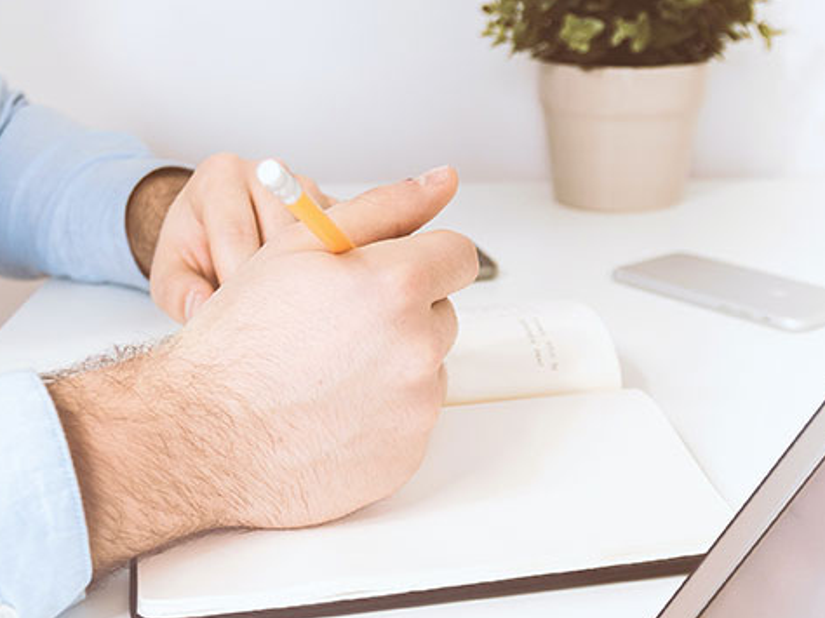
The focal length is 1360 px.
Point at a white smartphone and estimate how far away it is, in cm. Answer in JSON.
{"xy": [740, 291], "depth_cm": 69.1}
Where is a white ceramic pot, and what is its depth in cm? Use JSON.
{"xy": [620, 133], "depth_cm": 82.9}
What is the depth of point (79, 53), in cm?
96.3
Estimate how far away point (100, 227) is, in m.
0.731
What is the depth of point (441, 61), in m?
0.963
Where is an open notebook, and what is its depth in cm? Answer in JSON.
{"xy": [474, 497], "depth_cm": 48.4}
